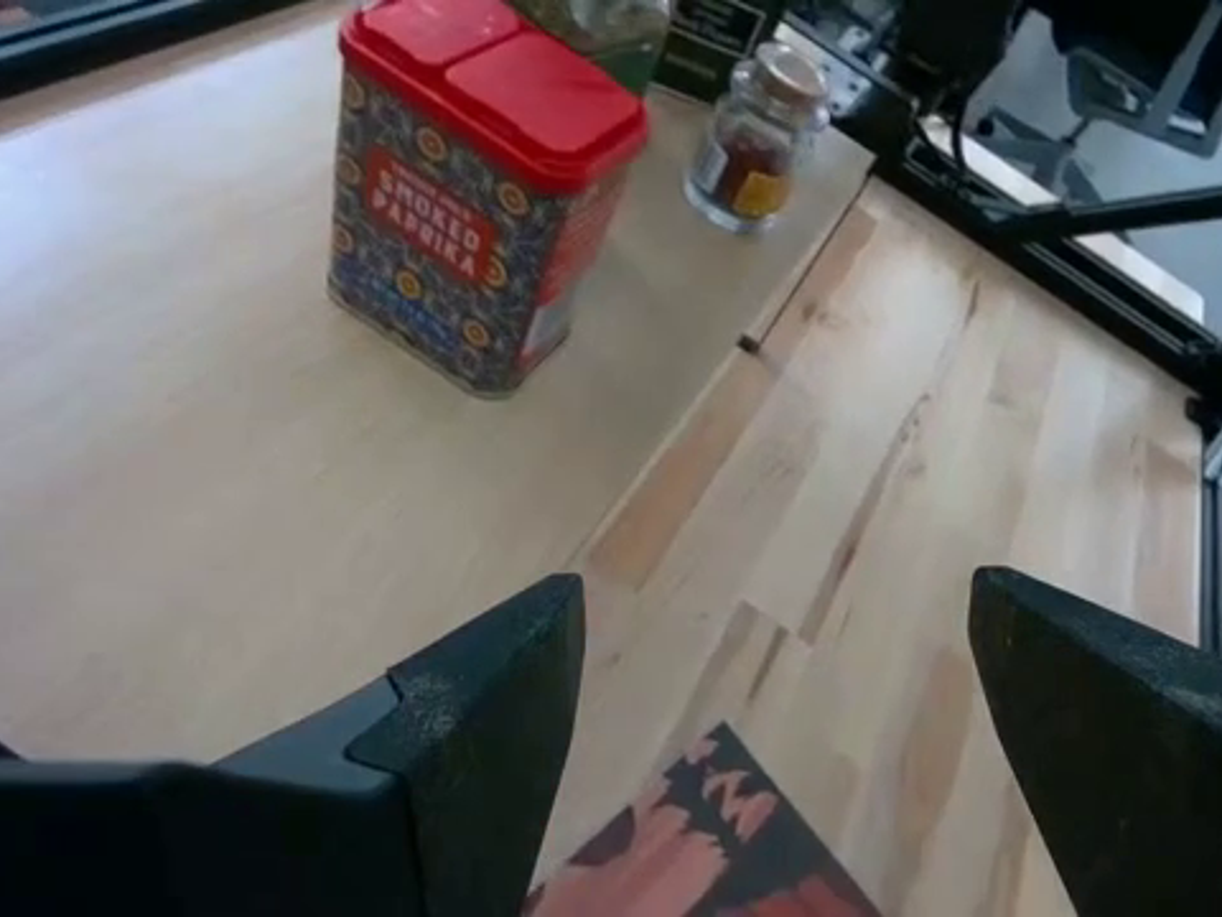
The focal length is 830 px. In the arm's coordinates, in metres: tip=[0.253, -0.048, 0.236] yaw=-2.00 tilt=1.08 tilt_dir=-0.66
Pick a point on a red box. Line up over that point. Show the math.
Red box: pixel (472, 189)
Where the gripper would land: (560, 818)
Error right in the picture ≈ -0.052 m
Error up in the picture ≈ 0.113 m
Picture right, in the arm's axes = (cos(yaw), sin(yaw)) = (cos(-2.00), sin(-2.00)) = (-0.416, -0.909)
Picture up, in the arm's axes = (-sin(yaw), cos(yaw)) = (0.909, -0.416)
Move = error right × picture right + error up × picture up = -0.052 × (-0.416, -0.909) + 0.113 × (0.909, -0.416) = (0.124, 0.000) m
Goal = tip + move = (0.253, -0.048) + (0.124, 0.000) = (0.377, -0.048) m
Length of the move = √(0.124² + 0.000²) = 0.124 m
Lined up before the move (within 0.02 m)? 0.124 ≥ 0.02, so no
